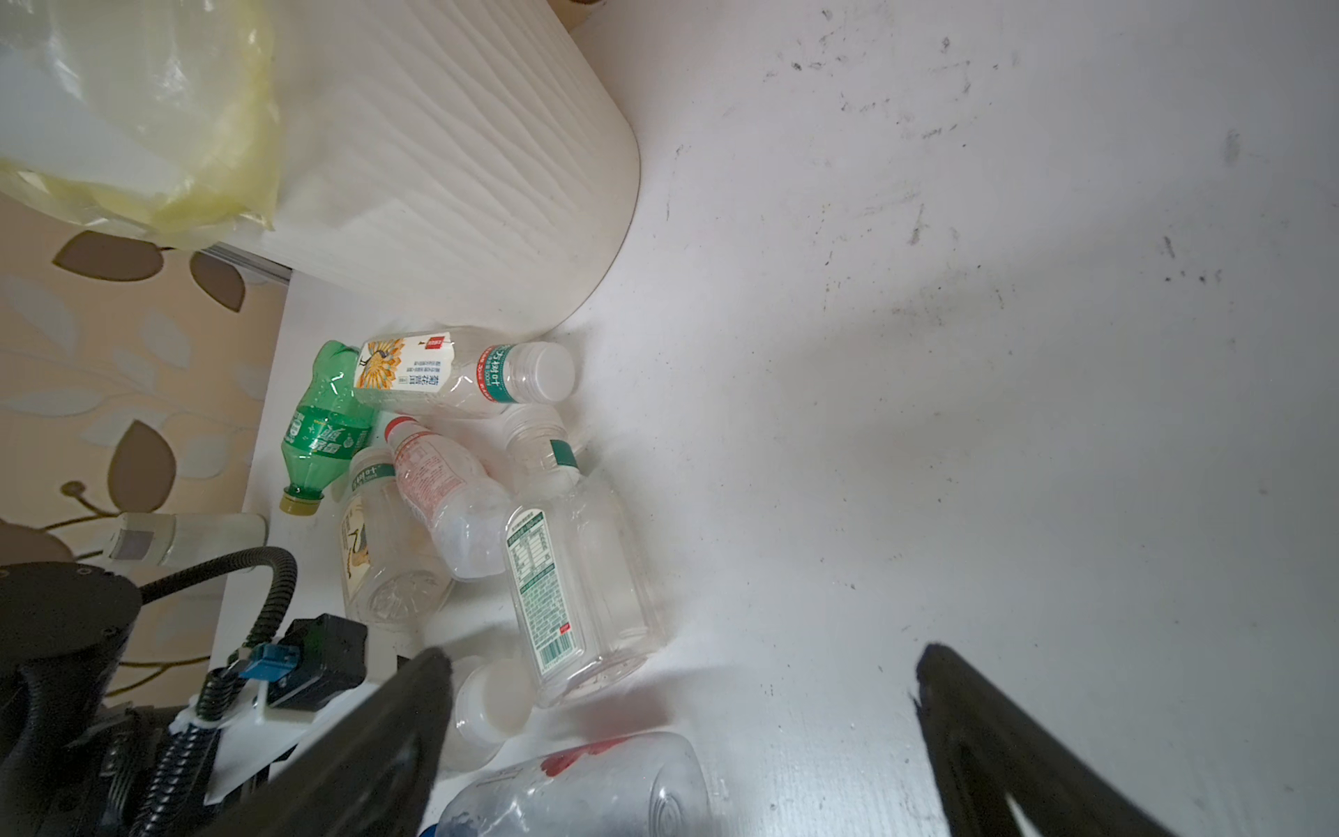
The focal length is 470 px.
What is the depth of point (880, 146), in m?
0.271
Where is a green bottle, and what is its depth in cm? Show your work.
Pixel: (328, 434)
Opposite edges: (295, 514), (358, 356)
Apparent size = √((358 - 295)² + (514 - 356)²) = 170 px
Actual size ≈ 15.8 cm
Distance = focal length · actual size / apparent size = 470 · 15.8 / 170 = 43.7 cm
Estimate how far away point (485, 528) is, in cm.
28.4
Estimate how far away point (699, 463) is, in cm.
27.9
